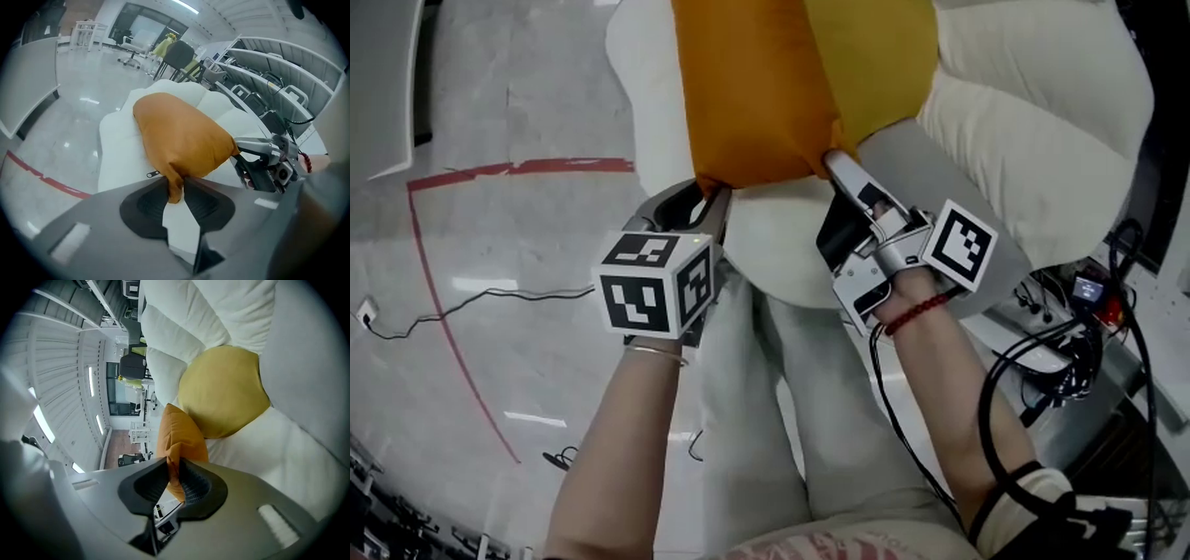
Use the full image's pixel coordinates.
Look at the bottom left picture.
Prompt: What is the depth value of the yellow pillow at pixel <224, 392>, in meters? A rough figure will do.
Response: 0.19 m.

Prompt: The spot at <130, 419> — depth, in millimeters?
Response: 5253 mm.

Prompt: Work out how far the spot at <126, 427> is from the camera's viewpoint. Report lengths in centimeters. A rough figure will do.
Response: 538 cm.

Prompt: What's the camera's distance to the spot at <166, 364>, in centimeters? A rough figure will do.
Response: 39 cm.

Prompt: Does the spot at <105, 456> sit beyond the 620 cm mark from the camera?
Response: No.

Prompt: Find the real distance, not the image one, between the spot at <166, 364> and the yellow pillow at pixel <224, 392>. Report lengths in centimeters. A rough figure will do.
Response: 34 cm.

